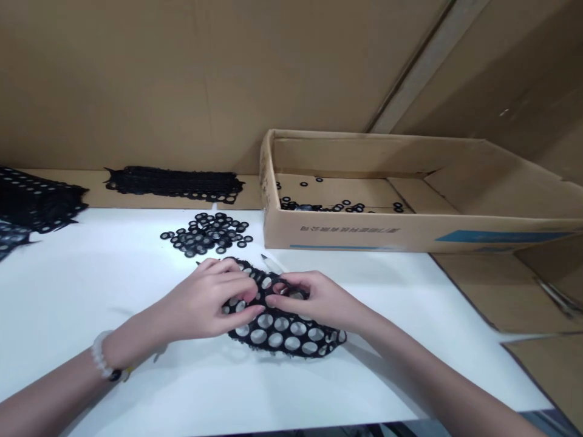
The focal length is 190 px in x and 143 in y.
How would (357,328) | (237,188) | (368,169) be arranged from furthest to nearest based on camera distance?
(368,169)
(237,188)
(357,328)

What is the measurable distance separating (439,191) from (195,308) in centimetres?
64.9

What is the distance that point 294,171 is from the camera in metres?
0.52

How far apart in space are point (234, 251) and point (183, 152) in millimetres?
377

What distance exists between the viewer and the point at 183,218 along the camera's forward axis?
0.37 meters

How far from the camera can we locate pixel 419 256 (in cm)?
42.1

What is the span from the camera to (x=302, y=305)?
21.5 cm

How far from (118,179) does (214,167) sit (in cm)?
23.6

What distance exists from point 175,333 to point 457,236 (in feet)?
1.38

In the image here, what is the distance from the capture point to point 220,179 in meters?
0.48

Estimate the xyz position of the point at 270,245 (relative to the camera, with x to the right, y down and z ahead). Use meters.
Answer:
(-0.039, 0.065, 0.344)

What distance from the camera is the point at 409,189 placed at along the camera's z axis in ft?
2.10

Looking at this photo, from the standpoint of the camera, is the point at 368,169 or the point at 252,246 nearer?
the point at 252,246

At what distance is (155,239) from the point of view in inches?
12.44

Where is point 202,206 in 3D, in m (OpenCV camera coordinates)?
(-0.202, -0.037, 0.403)

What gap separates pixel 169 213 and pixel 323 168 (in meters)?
0.41

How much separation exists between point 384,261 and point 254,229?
25.8cm

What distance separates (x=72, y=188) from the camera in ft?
1.06

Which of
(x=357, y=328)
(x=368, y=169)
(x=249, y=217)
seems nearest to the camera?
(x=357, y=328)

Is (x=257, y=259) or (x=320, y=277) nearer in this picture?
(x=320, y=277)

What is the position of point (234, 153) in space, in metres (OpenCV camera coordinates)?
(-0.147, -0.224, 0.471)

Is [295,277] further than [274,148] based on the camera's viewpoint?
No

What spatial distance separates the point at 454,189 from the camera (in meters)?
0.54
